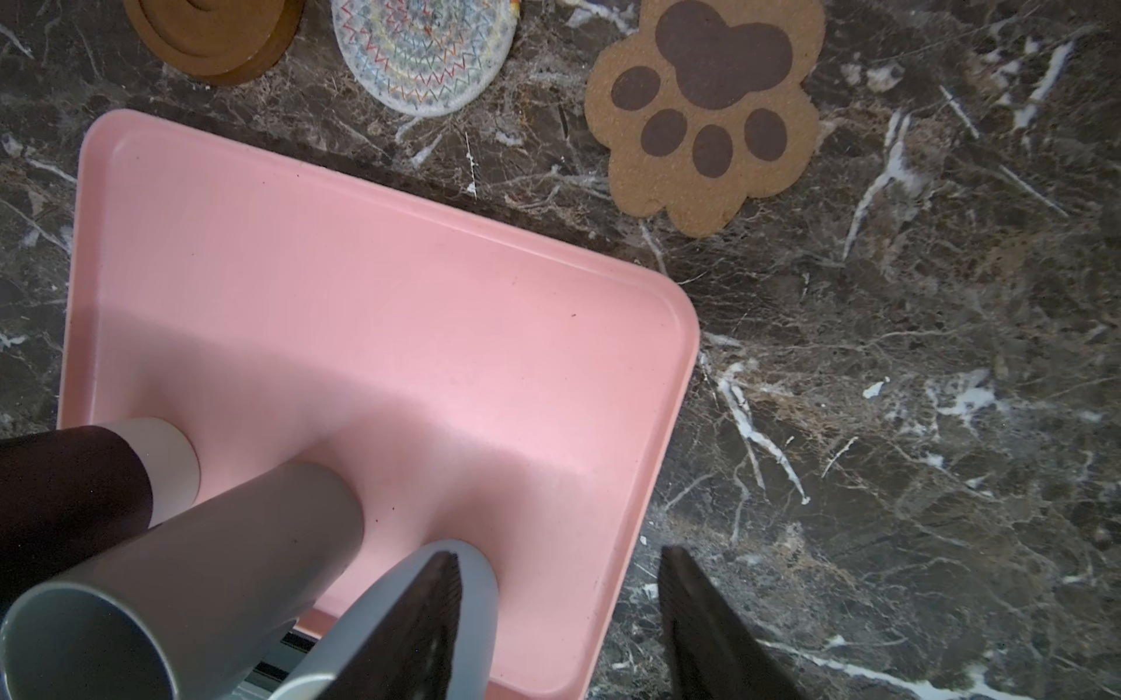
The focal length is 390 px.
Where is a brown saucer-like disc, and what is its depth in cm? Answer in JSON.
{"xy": [223, 39], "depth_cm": 22.3}
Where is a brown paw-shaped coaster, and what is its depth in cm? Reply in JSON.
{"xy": [702, 115], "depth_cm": 20.1}
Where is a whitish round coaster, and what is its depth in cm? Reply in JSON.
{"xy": [422, 49], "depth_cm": 21.3}
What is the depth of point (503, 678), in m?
0.254
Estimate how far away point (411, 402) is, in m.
0.242
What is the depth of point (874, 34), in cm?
19.3
